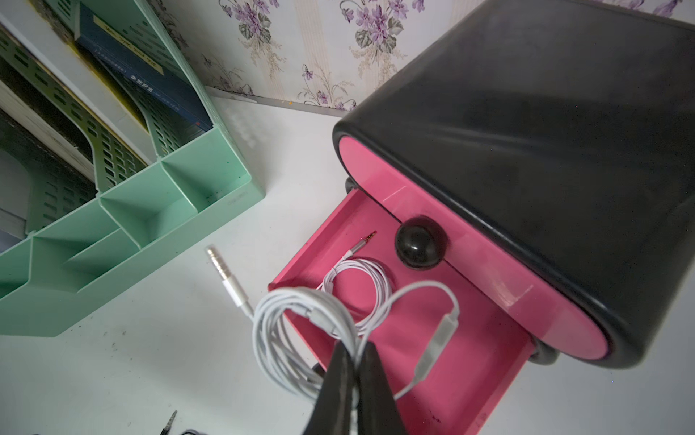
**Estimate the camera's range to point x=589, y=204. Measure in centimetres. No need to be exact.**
Around 11 centimetres.

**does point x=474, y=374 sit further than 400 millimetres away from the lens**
No.

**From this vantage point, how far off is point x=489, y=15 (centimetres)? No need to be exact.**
The depth is 18 centimetres.

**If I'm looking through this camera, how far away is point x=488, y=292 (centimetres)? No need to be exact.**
I'd say 14 centimetres.

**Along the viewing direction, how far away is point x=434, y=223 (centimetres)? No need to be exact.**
About 14 centimetres.

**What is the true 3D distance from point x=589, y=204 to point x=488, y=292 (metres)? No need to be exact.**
They're about 0.06 metres apart.

